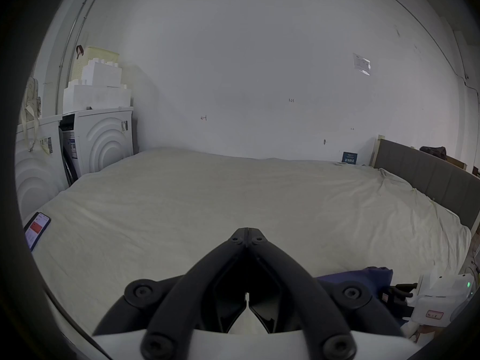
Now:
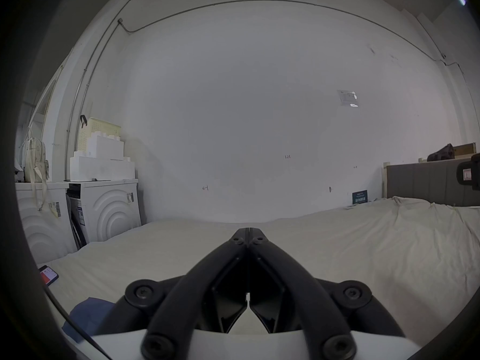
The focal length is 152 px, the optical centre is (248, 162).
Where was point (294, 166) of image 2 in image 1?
[296, 111]
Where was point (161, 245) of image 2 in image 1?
[157, 171]
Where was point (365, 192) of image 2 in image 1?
[355, 155]
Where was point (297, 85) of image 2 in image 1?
[315, 36]
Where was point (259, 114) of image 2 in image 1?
[271, 54]
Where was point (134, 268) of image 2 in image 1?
[131, 194]
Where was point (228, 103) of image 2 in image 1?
[240, 37]
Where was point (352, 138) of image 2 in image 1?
[355, 101]
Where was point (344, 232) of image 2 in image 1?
[333, 182]
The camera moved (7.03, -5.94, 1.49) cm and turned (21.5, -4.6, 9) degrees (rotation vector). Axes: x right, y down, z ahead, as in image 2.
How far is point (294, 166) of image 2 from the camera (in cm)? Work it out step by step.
Same point in image 1: (296, 111)
Lens distortion: small
With the camera's turn undone = (296, 111) rotated by (-21.5, 4.6, -9) degrees = (303, 162)
Disparity in x = 303 - 294 = 9 px, too small to triangulate
Depth by eye ≈ 112.4 cm
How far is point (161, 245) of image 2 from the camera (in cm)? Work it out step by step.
Same point in image 1: (157, 171)
Lens distortion: too large to triangulate
Depth by eye ≈ 60.9 cm
